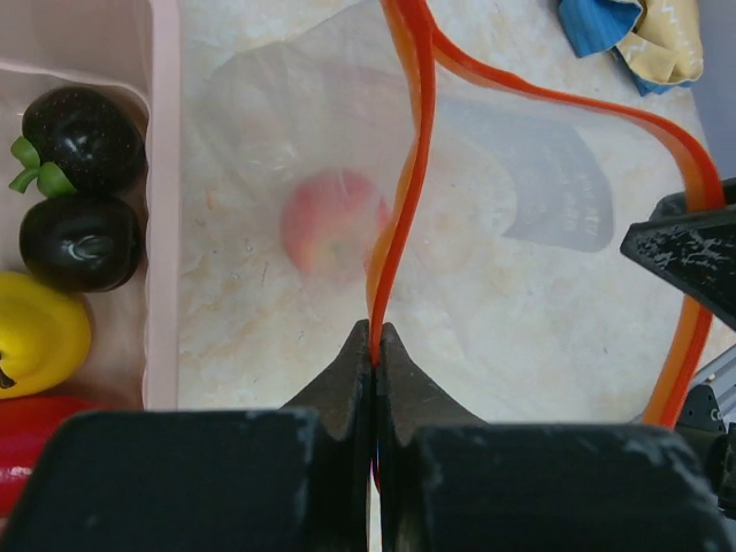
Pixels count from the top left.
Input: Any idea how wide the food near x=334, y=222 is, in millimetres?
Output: Probably around 78 millimetres.
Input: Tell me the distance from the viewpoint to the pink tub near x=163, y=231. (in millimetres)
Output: Estimated at 191 millimetres.
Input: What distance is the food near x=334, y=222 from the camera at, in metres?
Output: Close to 0.373 metres.
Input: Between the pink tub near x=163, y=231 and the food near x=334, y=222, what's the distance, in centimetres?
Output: Close to 19.3 centimetres.
